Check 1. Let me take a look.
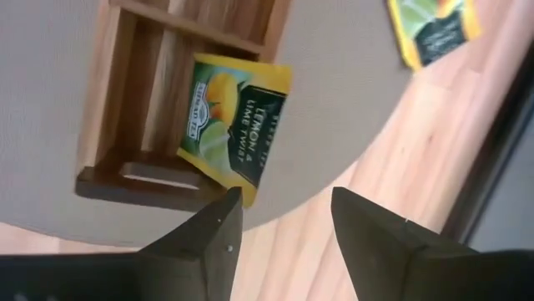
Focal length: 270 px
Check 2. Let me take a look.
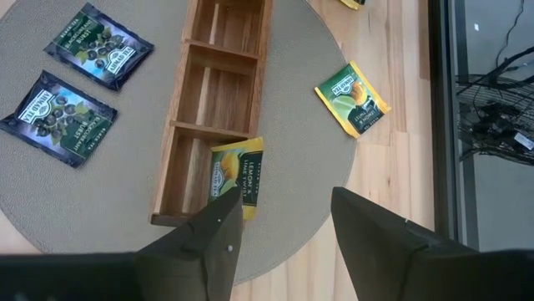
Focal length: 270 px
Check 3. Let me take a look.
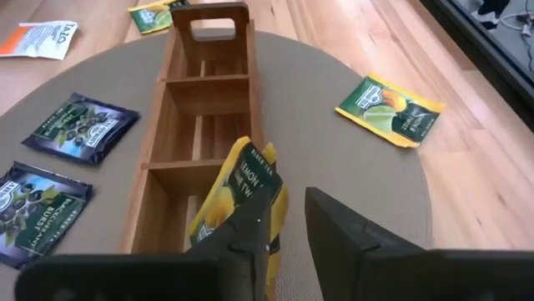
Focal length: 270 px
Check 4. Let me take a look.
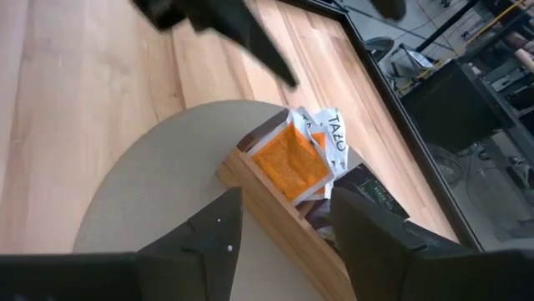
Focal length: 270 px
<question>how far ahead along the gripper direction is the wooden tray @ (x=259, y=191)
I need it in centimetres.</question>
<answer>12.0 cm</answer>
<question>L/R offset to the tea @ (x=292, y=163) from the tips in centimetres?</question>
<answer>1.3 cm to the right</answer>
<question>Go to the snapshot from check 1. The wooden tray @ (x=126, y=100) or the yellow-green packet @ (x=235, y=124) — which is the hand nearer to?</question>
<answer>The yellow-green packet</answer>
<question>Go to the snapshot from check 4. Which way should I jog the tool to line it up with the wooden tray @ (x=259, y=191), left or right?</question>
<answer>Left</answer>
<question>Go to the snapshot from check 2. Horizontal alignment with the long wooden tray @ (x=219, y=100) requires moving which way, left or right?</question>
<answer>Left</answer>
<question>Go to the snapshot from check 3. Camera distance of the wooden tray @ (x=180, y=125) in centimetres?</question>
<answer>22.5 cm</answer>
